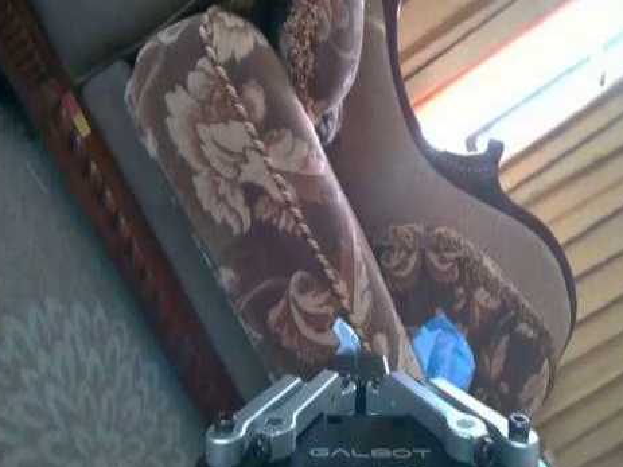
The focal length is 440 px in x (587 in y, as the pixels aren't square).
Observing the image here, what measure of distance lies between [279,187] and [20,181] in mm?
455

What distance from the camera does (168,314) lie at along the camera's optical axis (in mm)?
807

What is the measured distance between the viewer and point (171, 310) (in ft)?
2.643

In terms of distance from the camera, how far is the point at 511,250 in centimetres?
171.7

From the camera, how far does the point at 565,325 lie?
73.18 inches

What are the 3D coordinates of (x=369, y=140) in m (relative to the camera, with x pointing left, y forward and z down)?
(-0.203, 1.510, -0.242)

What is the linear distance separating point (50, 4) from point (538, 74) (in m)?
2.100

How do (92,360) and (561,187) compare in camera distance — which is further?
(561,187)

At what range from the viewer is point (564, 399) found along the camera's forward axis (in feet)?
8.678

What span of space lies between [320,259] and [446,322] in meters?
0.717

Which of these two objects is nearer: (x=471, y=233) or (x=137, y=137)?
(x=137, y=137)

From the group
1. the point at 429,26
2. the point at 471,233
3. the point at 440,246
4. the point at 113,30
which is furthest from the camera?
the point at 429,26

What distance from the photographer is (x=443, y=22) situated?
203.6cm

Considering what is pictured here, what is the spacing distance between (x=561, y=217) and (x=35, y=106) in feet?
7.849

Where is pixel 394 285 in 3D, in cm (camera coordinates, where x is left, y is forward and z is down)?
(-25.8, 133.9, 12.0)

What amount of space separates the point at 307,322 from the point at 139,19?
44.2 centimetres

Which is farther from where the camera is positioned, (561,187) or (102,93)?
(561,187)

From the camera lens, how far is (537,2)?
2.002 meters

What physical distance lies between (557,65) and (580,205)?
0.596m

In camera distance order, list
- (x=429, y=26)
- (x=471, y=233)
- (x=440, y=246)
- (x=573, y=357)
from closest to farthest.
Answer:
(x=440, y=246) < (x=471, y=233) < (x=429, y=26) < (x=573, y=357)

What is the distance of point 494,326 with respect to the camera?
148.4cm

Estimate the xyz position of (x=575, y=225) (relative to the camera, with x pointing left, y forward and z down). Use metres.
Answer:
(-1.444, 2.313, -0.033)

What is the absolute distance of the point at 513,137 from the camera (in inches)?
85.43
